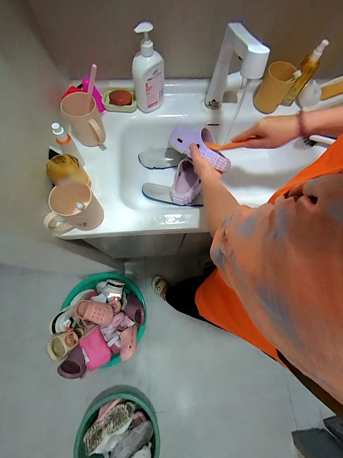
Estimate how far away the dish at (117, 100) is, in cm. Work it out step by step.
Opposite edges: (102, 100), (136, 100)
True span across the line of sight ≈ 10.2 cm
Span in the image = 136 - 102 = 34 px
Focal length ≈ 180 px
Depth = focal length × true span / span in the image = 180 × 10.2 / 34 = 54.0 cm
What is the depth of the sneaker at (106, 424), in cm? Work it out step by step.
Opposite edges: (129, 401), (88, 455)
True span across the line of sight ≈ 34.4 cm
Span in the image = √((129 - 88)² + (455 - 401)²) = 68 px
Depth = focal length × true span / span in the image = 180 × 34.4 / 68 = 91.1 cm
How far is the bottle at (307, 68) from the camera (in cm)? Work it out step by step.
Opposite edges: (326, 39), (282, 105)
True span across the line of sight ≈ 22.8 cm
Span in the image = √((326 - 282)² + (105 - 39)²) = 79 px
Depth = focal length × true span / span in the image = 180 × 22.8 / 79 = 51.9 cm
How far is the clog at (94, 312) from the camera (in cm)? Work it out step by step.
Opposite edges: (76, 304), (112, 320)
True span across the line of sight ≈ 20.5 cm
Span in the image = √((112 - 76)² + (320 - 304)²) = 39 px
Depth = focal length × true span / span in the image = 180 × 20.5 / 39 = 94.6 cm
